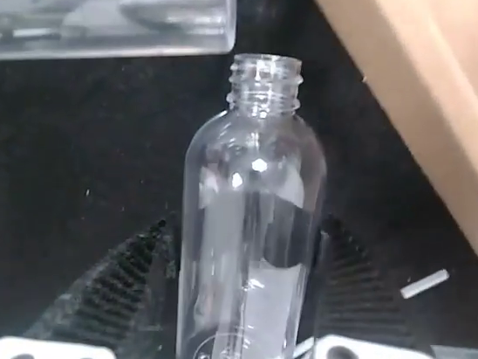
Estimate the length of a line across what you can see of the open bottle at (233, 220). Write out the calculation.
True size: about 4.0 cm
Endpoints: (182, 218), (319, 225)
Apparent size = sqrt((319 - 182)^2 + (225 - 218)^2) = 137 px
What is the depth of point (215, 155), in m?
0.106
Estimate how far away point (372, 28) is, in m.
0.090
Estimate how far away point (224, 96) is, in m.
0.132
